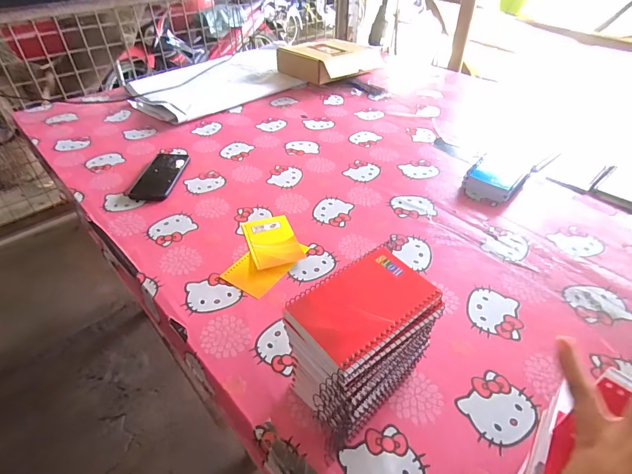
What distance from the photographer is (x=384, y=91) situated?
1.174 metres

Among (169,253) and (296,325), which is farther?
(169,253)

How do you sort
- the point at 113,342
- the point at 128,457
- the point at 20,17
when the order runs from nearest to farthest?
the point at 20,17 → the point at 128,457 → the point at 113,342

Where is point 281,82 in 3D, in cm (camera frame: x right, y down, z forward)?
(-10.9, -49.3, 119.7)

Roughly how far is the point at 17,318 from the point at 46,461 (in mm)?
490

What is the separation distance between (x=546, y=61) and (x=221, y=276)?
181.1 cm

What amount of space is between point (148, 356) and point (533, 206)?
135.9 centimetres

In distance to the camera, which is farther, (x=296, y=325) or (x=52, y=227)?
(x=52, y=227)

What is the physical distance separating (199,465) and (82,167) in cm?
95.7

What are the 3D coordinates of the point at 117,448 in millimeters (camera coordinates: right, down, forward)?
(-637, 678, 1205)

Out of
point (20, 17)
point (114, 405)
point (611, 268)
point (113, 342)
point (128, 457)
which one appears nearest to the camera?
point (611, 268)

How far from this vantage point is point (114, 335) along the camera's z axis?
148.4 cm

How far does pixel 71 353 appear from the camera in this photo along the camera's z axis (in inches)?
56.38

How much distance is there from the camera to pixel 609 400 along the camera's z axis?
0.752 ft

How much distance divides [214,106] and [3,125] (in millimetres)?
1945

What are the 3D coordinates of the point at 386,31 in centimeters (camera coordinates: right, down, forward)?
(37.3, -107.8, 197.2)

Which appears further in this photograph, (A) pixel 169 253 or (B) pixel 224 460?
(B) pixel 224 460

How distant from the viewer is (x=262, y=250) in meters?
0.619

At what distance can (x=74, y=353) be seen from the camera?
144.1cm

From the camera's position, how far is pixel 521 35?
1.701m

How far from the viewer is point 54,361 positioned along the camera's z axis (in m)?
1.400

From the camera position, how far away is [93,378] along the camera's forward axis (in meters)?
1.381

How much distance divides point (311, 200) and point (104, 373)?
3.842 ft
